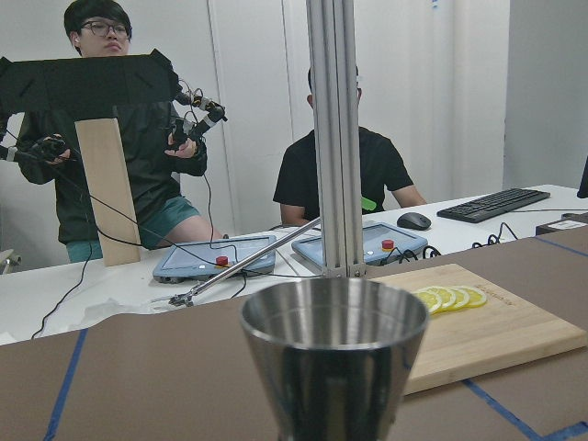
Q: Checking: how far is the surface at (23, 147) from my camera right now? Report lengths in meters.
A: Roughly 1.34 m.
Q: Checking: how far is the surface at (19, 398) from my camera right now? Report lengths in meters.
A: Roughly 0.46 m.
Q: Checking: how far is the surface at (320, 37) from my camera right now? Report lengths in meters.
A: Roughly 0.59 m.
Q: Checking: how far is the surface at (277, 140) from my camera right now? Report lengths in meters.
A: Roughly 2.59 m.
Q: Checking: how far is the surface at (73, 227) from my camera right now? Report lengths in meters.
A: Roughly 1.47 m.
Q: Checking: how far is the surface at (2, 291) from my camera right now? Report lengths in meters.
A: Roughly 1.06 m.
